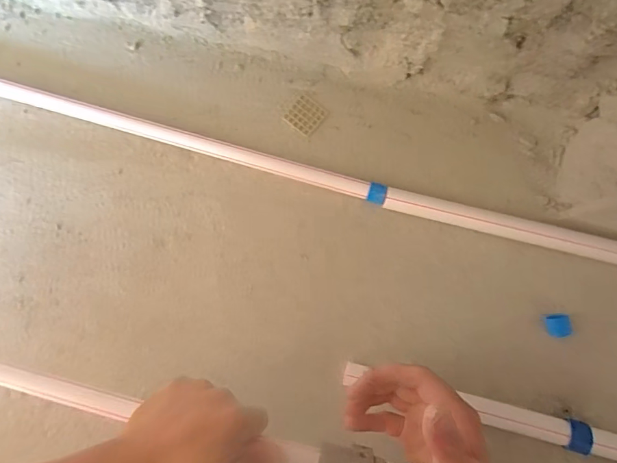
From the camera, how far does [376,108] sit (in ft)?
1.601

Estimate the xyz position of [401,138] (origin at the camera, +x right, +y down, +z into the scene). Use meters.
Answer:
(0.112, -0.112, 0.483)

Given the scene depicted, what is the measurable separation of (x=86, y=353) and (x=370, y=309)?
13.13 inches

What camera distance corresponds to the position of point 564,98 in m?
0.424

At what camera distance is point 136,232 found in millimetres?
484

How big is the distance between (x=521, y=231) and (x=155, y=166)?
17.46 inches

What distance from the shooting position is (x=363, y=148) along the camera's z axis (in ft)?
1.586

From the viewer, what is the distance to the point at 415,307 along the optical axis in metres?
0.462

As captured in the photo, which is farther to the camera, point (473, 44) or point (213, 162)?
point (213, 162)

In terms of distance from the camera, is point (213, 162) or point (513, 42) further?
point (213, 162)

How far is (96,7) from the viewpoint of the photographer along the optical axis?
509 mm

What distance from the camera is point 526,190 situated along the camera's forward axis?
471 millimetres

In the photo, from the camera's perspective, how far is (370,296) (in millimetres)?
463

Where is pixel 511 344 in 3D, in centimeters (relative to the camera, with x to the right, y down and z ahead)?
(23.1, 12.9, 45.7)

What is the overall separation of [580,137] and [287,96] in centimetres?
33.4

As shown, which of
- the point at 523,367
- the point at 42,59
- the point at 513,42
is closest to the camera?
the point at 513,42

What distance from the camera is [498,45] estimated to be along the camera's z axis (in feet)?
1.214

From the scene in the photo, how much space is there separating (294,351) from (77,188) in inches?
13.14

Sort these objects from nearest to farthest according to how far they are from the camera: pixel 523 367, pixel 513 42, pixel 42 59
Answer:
pixel 513 42
pixel 523 367
pixel 42 59

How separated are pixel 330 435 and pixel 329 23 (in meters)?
0.433

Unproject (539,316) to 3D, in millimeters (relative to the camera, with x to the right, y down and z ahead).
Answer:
(262, 97, 455)

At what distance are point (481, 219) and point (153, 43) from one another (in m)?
0.463

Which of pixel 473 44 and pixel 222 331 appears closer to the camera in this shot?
pixel 473 44
